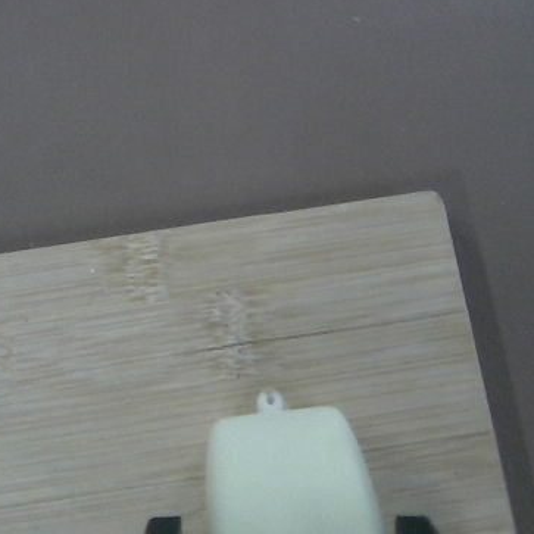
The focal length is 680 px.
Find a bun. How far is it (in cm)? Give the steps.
Pixel: (292, 467)
Endpoints: (206, 462), (365, 462)
Size in pixels = 365 - 206 = 159 px
True size ≈ 3.5 cm
Distance from the camera = focal length · true size / size in pixels = 680 · 3.5 / 159 = 15.0 cm
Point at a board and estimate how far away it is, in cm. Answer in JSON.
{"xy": [62, 342], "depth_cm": 18.2}
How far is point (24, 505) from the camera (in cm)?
17.3
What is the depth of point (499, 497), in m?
0.174
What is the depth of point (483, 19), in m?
0.220
